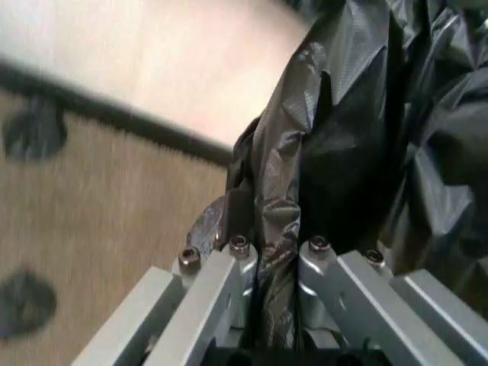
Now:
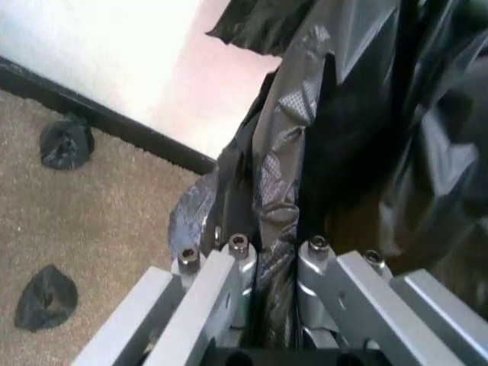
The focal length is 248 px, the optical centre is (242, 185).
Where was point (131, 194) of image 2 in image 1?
[113, 182]
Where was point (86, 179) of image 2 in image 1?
[61, 170]
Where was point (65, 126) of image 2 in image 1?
[31, 112]
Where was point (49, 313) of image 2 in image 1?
[22, 318]
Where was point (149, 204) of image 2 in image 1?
[134, 192]
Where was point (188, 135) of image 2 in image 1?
[172, 111]
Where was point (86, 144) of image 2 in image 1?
[58, 130]
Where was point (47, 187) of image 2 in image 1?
[14, 181]
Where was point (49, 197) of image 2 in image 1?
[17, 192]
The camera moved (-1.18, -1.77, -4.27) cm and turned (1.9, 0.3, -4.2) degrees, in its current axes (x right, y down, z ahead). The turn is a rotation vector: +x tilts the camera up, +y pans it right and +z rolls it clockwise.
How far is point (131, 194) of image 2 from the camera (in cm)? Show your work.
In image 1: (113, 182)
Lens distortion: small
Corrected for the turn = (113, 182) rotated by (-1.9, -0.3, 4.2) degrees = (112, 181)
Disparity in x = 112 - 131 = -19 px
Pixels from centre = 112 - 242 = -130 px
Depth = (focal length * move right - pixels from centre * move ahead) / disparity = (248 * (-1.18) - (-130) * (-4.27)) / (-19) = (-292.64 - 555.1) / (-19) = -847.74 / (-19) = 44.6 cm
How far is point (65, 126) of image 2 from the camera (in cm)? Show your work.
In image 1: (31, 112)
Lens distortion: small, but non-square pixels can throw off triangulation
Depth by eye: about 38.9 cm
